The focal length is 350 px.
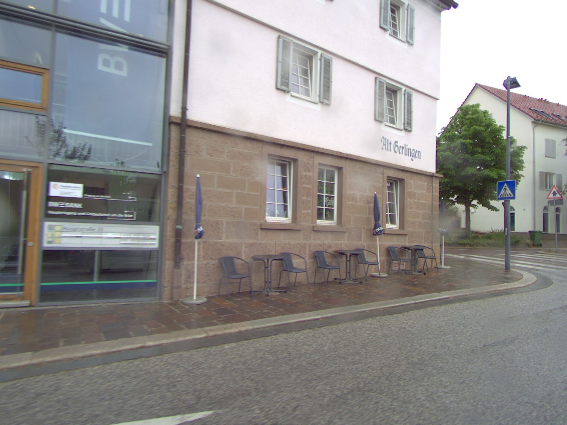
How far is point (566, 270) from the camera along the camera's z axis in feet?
35.7

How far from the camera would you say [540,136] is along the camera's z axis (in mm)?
33074

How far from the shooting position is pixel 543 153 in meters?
33.4

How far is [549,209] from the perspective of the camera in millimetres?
33259

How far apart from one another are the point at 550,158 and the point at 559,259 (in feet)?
82.4

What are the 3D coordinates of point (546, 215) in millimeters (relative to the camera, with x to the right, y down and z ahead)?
(24483, 282, 33028)

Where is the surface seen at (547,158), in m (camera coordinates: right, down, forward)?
(24.76, -4.85, 33.33)

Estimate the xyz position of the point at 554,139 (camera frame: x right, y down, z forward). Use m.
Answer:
(25.78, -6.67, 33.84)

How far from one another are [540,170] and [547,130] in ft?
13.0

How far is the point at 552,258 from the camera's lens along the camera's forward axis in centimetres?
1412

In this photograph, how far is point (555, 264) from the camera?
12.5m

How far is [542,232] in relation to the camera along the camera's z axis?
32.7 m

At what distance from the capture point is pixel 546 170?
33.6 meters

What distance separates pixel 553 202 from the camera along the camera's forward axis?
110ft
